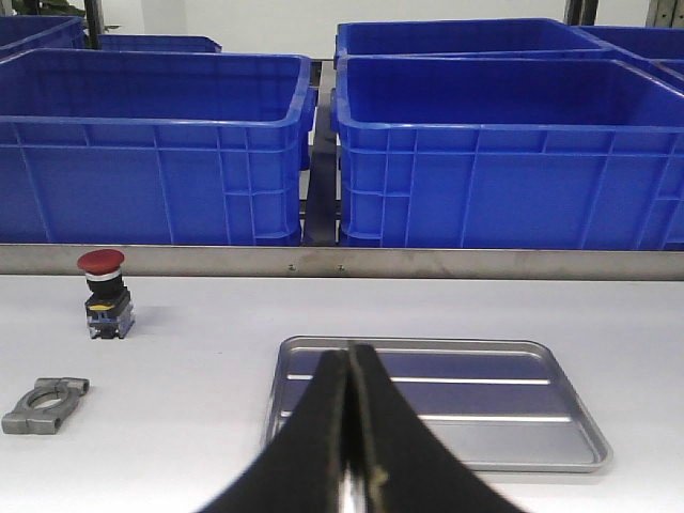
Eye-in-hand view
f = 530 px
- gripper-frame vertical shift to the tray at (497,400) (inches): down by 7.4
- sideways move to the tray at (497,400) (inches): right by 4.7
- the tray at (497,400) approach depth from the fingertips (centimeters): 24.7
